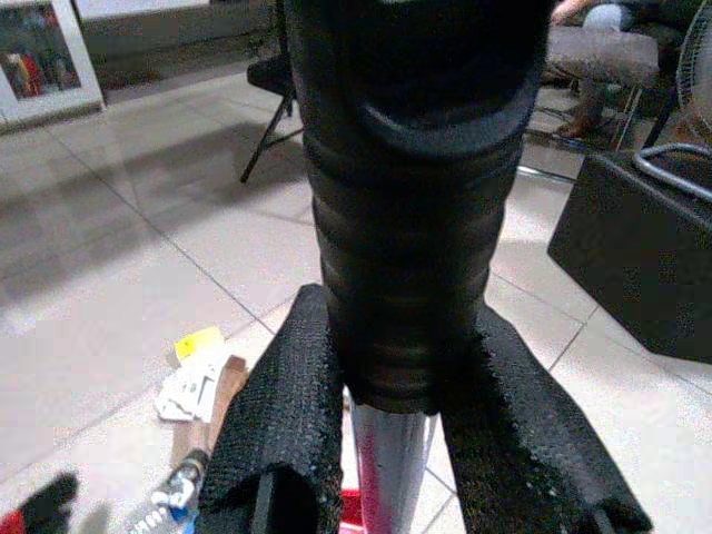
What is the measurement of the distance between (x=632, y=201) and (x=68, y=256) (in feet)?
4.470

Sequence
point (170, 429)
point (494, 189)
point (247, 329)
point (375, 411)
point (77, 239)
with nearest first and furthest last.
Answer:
1. point (494, 189)
2. point (375, 411)
3. point (170, 429)
4. point (247, 329)
5. point (77, 239)

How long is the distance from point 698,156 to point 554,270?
0.400m

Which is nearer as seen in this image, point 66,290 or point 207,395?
point 207,395

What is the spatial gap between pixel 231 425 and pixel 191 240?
1233mm

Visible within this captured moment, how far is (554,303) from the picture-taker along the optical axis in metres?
1.085

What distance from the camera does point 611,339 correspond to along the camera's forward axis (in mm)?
1005

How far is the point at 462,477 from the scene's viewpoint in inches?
2.94

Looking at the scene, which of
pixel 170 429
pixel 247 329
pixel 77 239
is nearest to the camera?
pixel 170 429

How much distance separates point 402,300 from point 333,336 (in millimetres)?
17

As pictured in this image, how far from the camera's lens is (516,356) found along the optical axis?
0.071 metres

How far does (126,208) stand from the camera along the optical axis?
1.319 metres

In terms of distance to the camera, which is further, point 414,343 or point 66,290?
point 66,290

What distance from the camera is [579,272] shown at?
1.133 m

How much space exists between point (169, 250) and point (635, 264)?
3.687 feet

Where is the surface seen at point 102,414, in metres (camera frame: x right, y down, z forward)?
(-0.475, 0.286, 0.840)

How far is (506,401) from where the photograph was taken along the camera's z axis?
0.063 metres

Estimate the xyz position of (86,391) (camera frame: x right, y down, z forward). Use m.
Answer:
(-0.528, 0.252, 0.876)

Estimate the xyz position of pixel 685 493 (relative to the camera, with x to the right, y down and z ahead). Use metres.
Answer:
(0.561, 0.394, 0.765)

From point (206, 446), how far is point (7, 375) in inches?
17.83

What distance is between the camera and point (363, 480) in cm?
11.4

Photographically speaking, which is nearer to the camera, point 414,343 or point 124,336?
point 414,343

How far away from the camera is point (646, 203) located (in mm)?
944
